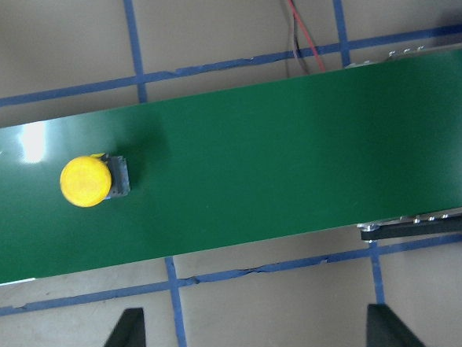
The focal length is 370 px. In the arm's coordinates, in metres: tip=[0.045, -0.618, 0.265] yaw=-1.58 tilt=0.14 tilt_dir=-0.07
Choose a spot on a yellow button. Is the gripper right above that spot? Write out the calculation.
Yellow button: pixel (86, 176)
Going straight down, the gripper lands at: (236, 239)
Error right in the picture ≈ -0.128 m
Error up in the picture ≈ 0.071 m
Picture right, in the arm's axes = (cos(yaw), sin(yaw)) = (cos(-1.58), sin(-1.58)) = (-0.009, -1.000)
Picture up, in the arm's axes = (-sin(yaw), cos(yaw)) = (1.000, -0.009)
Move = error right × picture right + error up × picture up = -0.128 × (-0.009, -1.000) + 0.071 × (1.000, -0.009) = (0.072, 0.127) m
Goal = tip + move = (0.045, -0.618) + (0.072, 0.127) = (0.117, -0.491) m
Length of the move = √(0.072² + 0.127²) = 0.146 m
Lined up (within 0.02 m)? 0.146 ≥ 0.02, so no
